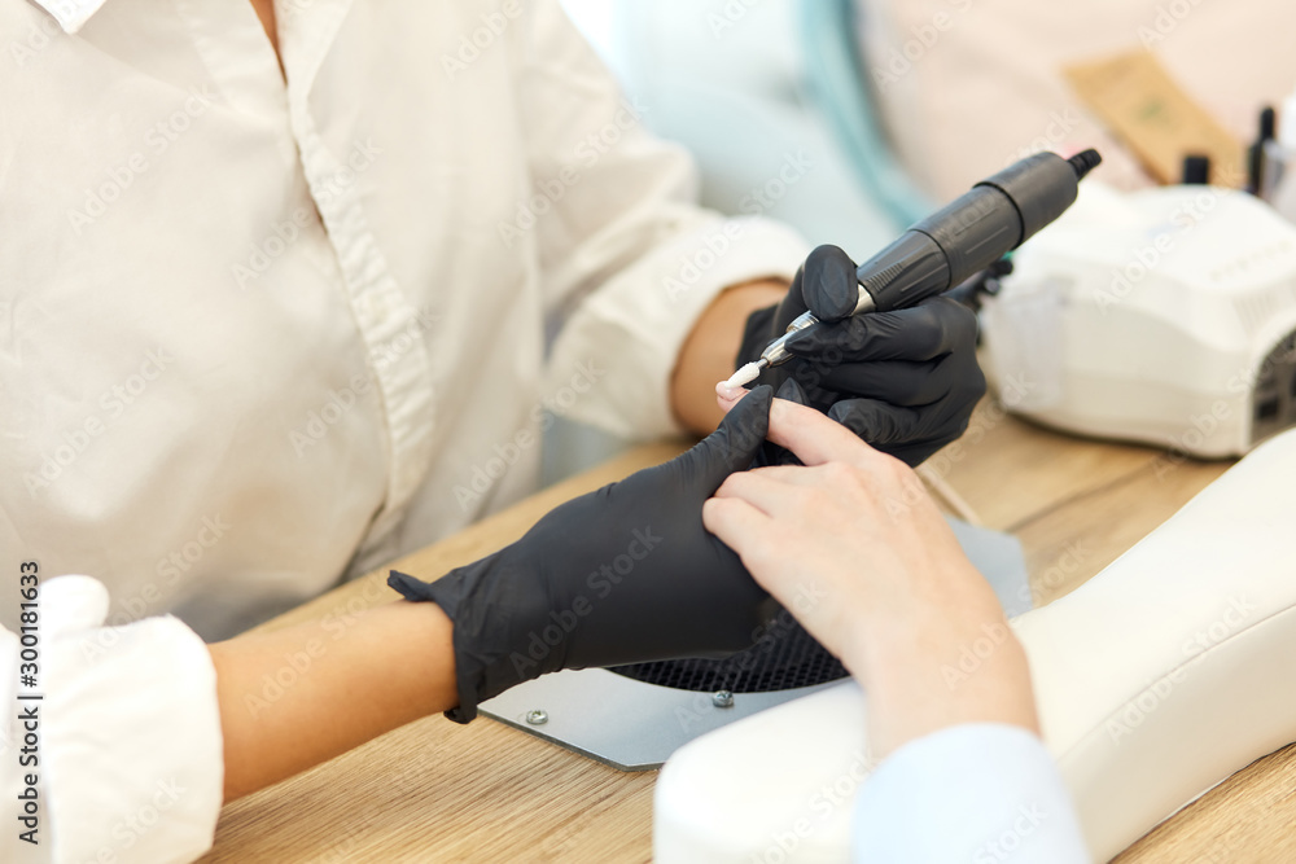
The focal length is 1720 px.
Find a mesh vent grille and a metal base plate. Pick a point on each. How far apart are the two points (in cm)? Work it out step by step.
Mesh vent grille: pixel (751, 666), depth ~ 76.5 cm
Metal base plate: pixel (694, 714), depth ~ 73.3 cm
Offset across the image ~ 3.1 cm
Depth offset = 76.5 - 73.3 = 3.2 cm
Distance = sqrt(offset across the image**2 + depth offset**2) = sqrt(3.1**2 + 3.2**2) = 4.5 cm
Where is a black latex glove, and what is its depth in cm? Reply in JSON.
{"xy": [609, 578], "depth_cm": 67.6}
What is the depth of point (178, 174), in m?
0.83
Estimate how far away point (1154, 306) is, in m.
0.93
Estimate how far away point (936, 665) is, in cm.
63.5
